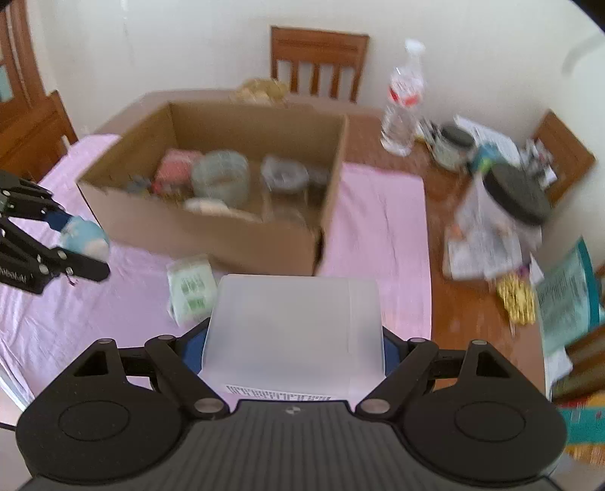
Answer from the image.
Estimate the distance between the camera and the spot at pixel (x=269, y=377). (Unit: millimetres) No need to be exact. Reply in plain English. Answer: The camera is 103 mm from the spot at pixel (x=269, y=377).
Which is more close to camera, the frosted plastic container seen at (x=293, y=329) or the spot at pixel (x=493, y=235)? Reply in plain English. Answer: Pretty sure it's the frosted plastic container seen at (x=293, y=329).
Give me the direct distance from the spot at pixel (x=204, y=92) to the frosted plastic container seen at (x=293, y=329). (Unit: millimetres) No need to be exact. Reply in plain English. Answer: I'd say 754 mm.
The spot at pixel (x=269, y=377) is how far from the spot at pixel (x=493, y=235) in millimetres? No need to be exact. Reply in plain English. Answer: Just about 315 mm.
